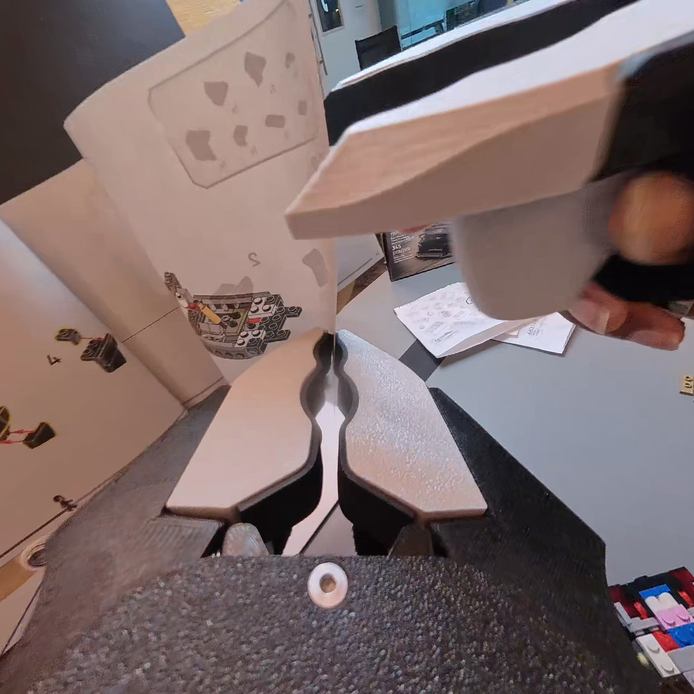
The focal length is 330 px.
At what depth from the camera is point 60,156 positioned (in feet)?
0.497

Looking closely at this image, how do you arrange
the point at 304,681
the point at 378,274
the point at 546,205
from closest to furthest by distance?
the point at 304,681 < the point at 546,205 < the point at 378,274

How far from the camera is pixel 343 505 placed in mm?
74

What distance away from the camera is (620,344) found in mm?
351

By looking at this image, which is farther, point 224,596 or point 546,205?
point 546,205

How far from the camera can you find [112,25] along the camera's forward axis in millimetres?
164

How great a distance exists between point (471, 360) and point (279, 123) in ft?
1.128

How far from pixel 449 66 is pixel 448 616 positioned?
0.424 ft

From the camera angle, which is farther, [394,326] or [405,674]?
[394,326]

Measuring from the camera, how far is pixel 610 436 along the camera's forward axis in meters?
0.284

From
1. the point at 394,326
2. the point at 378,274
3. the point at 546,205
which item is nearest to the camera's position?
the point at 546,205

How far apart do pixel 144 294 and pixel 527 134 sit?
17.6cm

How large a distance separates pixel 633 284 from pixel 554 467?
0.252 m

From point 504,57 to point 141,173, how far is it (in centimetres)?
10.9

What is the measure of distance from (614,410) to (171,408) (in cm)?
35.6

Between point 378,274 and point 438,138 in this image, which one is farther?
point 378,274

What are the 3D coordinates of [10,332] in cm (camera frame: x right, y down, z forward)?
(-13.8, -0.6, 13.0)

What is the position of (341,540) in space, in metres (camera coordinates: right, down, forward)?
(-0.006, 0.163, 0.272)

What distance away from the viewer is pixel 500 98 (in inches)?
2.07

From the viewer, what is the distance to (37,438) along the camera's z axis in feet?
0.460

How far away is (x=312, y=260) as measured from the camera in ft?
0.361

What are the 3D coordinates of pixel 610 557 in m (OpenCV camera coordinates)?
(0.177, 0.143, 0.225)

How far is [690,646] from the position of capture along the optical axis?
174 mm
